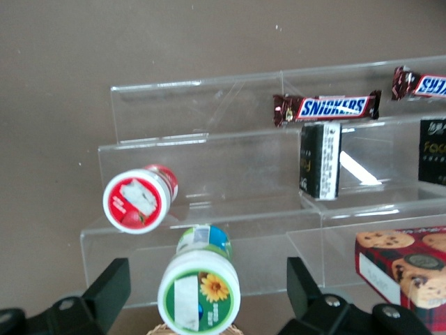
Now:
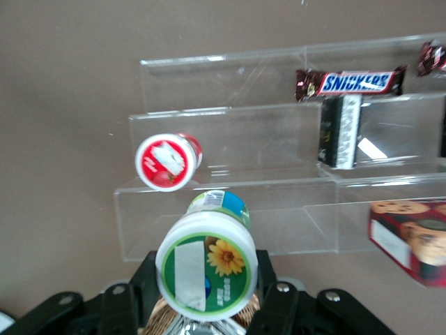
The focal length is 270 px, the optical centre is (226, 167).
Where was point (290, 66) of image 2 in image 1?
[268, 90]
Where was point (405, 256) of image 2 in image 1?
[396, 296]
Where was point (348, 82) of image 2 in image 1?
[326, 106]
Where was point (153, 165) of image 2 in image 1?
[122, 206]
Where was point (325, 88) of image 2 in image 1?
[303, 113]
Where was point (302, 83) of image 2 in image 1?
[279, 108]
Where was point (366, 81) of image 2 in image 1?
[344, 105]
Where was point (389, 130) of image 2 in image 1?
[368, 153]
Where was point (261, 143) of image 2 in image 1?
[241, 169]
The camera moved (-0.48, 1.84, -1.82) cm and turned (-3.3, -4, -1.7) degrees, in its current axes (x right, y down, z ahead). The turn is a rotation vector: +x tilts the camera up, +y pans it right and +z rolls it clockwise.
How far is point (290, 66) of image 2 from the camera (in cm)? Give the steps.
Same point in image 1: (268, 90)
Lens distortion: small
Without the rotation = (268, 90) rotated by (3.3, 4, 1.7) degrees = (291, 73)
Parallax in y = 73 − 66 = 7 px, too small to triangulate
Estimated depth ≈ 39.8 cm
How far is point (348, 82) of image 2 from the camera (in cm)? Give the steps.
Same point in image 1: (326, 106)
Lens distortion: small
Without the rotation = (326, 106) rotated by (3.3, 4, 1.7) degrees = (352, 91)
Parallax in y = 91 − 82 = 9 px, too small to triangulate
Estimated depth ≈ 35.4 cm
